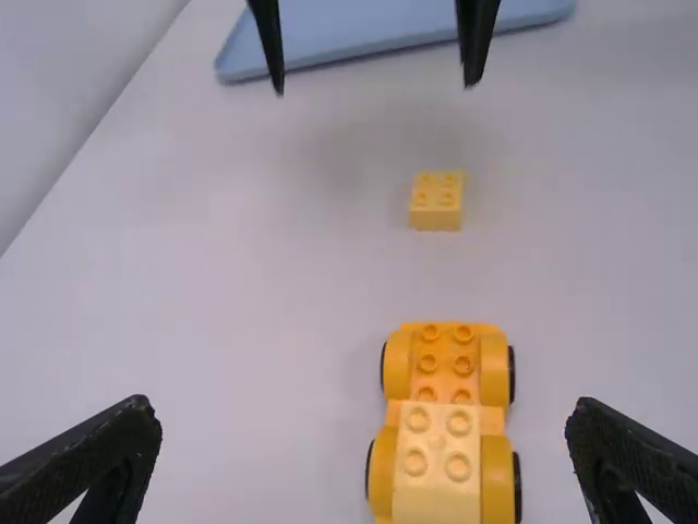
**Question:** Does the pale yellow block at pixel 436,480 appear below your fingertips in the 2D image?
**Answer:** Yes

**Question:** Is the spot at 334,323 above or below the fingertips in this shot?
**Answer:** Above

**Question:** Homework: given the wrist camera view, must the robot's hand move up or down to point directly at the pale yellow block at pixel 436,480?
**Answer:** Down

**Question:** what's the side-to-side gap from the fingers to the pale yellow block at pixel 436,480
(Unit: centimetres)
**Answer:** 3 centimetres right

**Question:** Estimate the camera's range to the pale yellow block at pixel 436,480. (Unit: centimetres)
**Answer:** 15 centimetres

